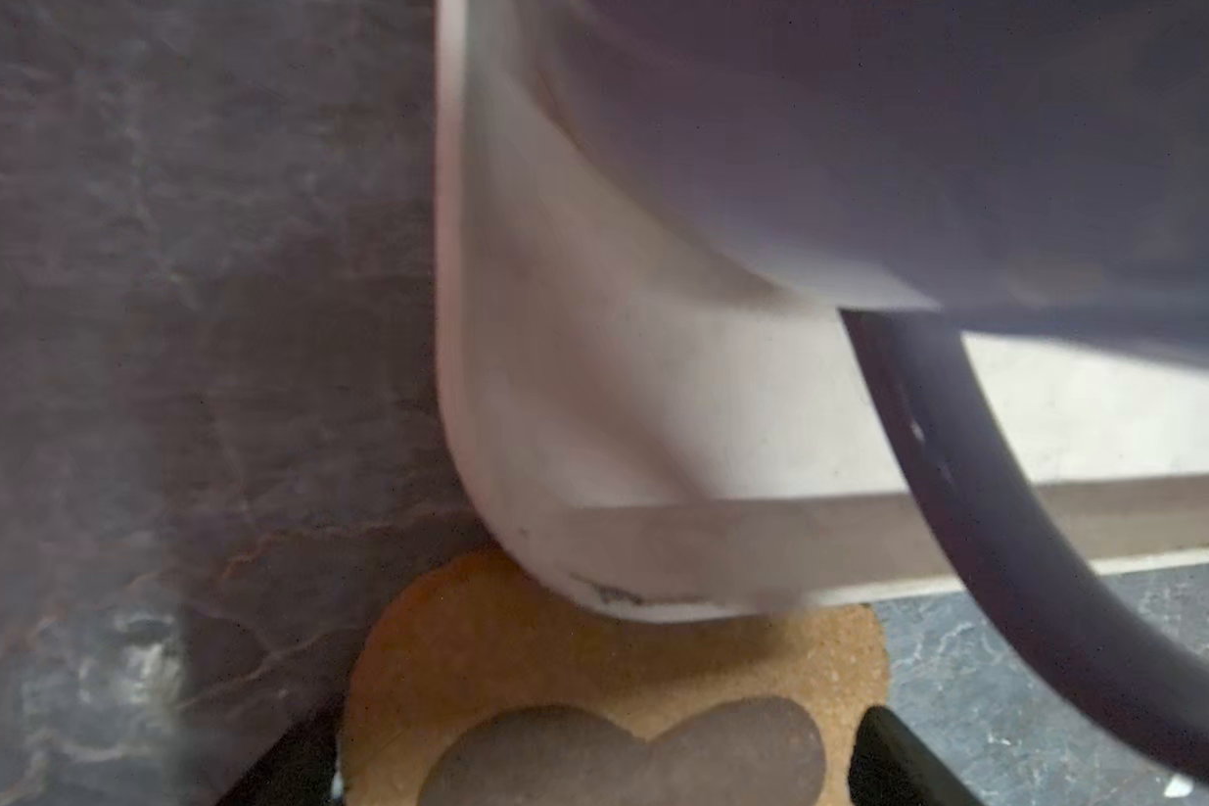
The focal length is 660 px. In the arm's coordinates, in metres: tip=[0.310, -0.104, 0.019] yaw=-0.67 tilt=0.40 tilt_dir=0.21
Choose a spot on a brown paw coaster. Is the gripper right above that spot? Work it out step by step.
Brown paw coaster: at (596, 774)
Spot straight below the gripper: (575, 719)
Offset right in the picture ≈ 0.002 m
Offset up in the picture ≈ -0.010 m
Picture right, in the arm's axes = (cos(yaw), sin(yaw)) = (cos(-0.67), sin(-0.67)) = (0.784, -0.621)
Picture up, in the arm's axes = (-sin(yaw), cos(yaw)) = (0.621, 0.784)
Move = offset right * picture right + offset up * picture up = 0.002 * (0.784, -0.621) + (-0.010) * (0.621, 0.784) = (-0.005, -0.009) m
New position = tip + move = (0.310, -0.104) + (-0.005, -0.009) = (0.305, -0.113) m
Length of the move = sqrt((-0.005)^2 + (-0.009)^2) = 0.010 m
Lined up (within 0.02 m)? 0.010 < 0.02, so yes
